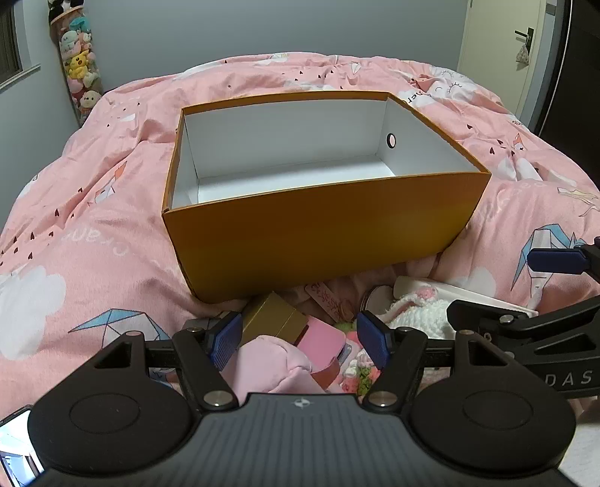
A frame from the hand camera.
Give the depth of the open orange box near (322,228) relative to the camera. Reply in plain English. Depth: 22.5 cm.
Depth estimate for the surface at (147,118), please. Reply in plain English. Approximately 48.2 cm.
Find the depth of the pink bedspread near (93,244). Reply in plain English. 20.6 cm or so.
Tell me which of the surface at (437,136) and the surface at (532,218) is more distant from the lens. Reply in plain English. The surface at (437,136) is more distant.
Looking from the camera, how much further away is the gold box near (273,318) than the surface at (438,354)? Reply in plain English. About 12.9 cm further away.
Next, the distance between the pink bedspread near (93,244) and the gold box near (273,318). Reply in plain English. They're about 18.1 cm apart.
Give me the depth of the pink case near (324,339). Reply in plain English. That's 21.8 cm.
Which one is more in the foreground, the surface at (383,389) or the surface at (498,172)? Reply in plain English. The surface at (383,389) sits closer.
